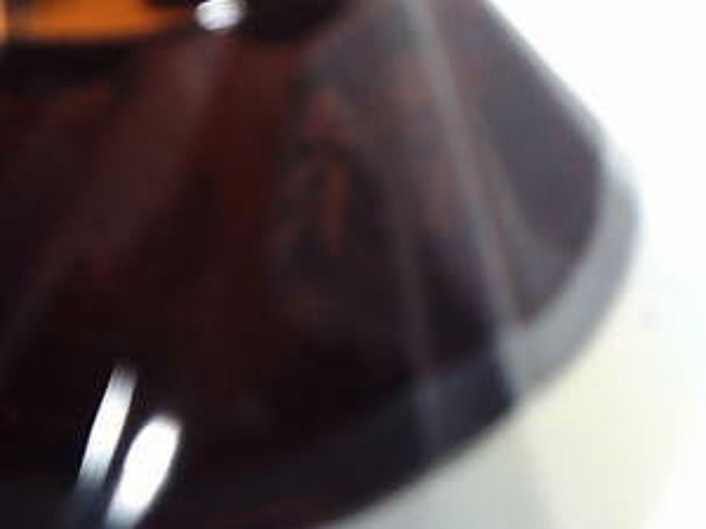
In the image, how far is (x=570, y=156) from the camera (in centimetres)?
37.2

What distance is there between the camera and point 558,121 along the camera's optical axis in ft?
1.238

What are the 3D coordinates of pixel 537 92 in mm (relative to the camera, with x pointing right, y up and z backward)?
(64, 60, -384)

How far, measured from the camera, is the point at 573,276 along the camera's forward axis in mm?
346

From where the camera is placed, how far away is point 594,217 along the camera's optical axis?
0.359 metres

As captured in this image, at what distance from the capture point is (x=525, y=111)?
1.244 feet

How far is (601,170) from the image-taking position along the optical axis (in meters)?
0.369

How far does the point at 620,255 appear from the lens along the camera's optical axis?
0.353 metres

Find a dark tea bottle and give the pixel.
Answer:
(175, 358)

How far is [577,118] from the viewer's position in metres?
0.380
